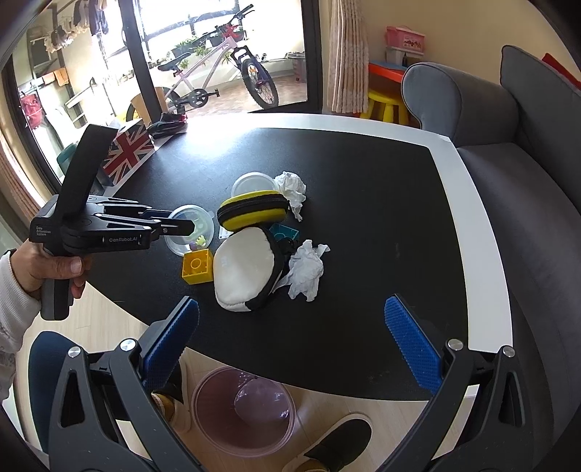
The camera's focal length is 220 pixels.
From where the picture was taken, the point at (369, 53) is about 102 cm away.
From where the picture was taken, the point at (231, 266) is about 22 cm away.
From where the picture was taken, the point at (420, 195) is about 29 cm away.
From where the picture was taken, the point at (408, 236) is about 25 cm away.
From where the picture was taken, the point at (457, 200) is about 28 cm away.
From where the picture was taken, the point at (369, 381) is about 16 cm away.
